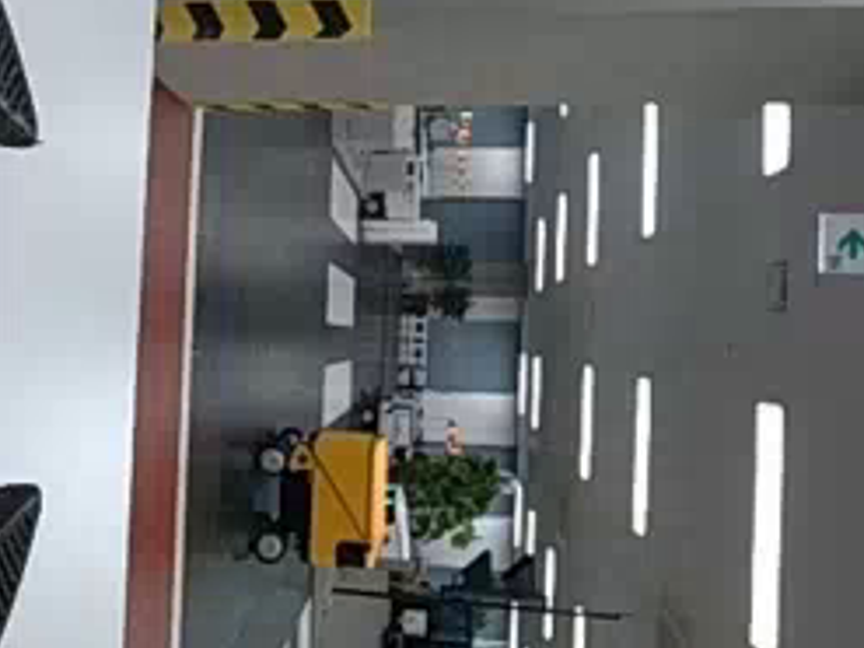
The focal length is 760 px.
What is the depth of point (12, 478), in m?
0.428
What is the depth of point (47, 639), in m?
0.469
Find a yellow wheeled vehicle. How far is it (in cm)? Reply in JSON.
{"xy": [330, 467], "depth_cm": 432.8}
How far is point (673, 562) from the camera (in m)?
5.349
